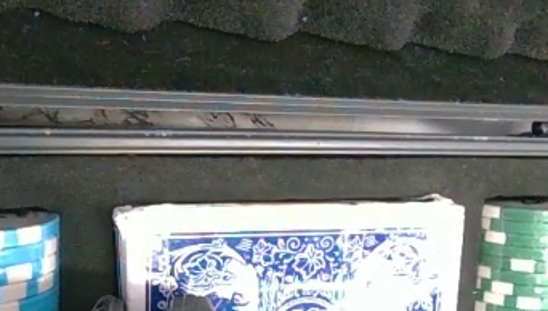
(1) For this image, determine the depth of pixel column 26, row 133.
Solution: Roughly 130 millimeters
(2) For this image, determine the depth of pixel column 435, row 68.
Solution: Roughly 181 millimeters
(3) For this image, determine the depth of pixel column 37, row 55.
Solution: Roughly 130 millimeters
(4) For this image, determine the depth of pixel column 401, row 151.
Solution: Roughly 175 millimeters
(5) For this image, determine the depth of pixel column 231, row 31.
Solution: Roughly 154 millimeters
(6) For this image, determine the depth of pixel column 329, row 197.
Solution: Roughly 169 millimeters
